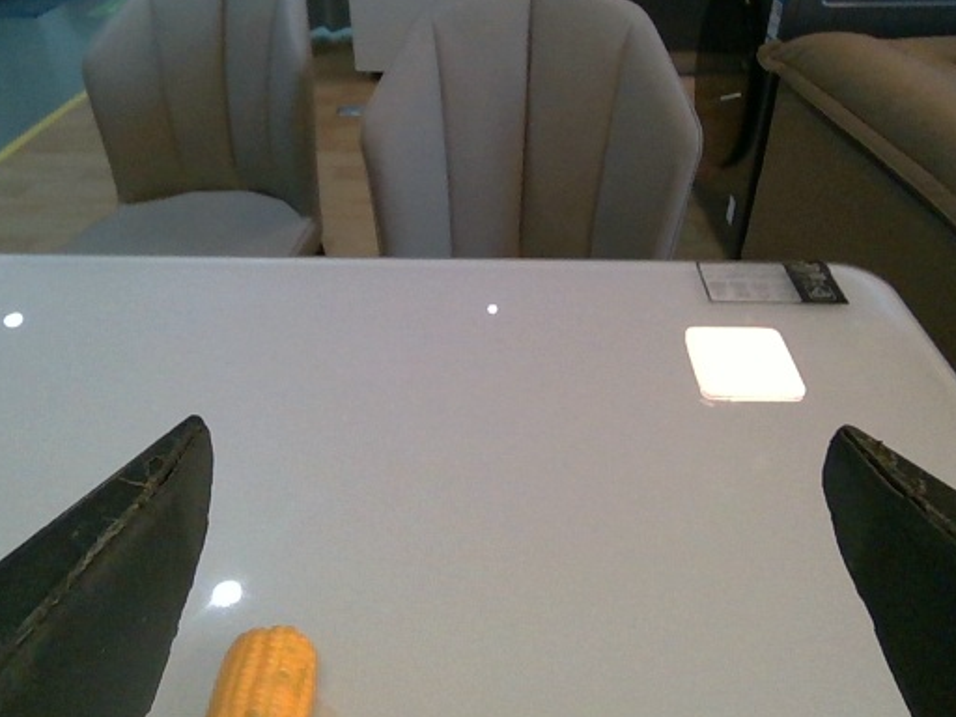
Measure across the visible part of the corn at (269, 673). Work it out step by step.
Physical size ≈ 4.9 cm
Opposite edges: (219, 673), (316, 673)
Apparent size = 316 - 219 = 97 px
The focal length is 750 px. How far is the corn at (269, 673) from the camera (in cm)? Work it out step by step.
Depth = focal length * physical size / apparent size = 750 * 4.9 / 97 = 37.9 cm
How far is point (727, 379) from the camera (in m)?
0.65
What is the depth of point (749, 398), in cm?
63.2
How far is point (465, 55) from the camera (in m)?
1.00
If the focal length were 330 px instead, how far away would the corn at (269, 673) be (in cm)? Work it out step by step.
Depth = focal length * physical size / apparent size = 330 * 4.9 / 97 = 16.7 cm
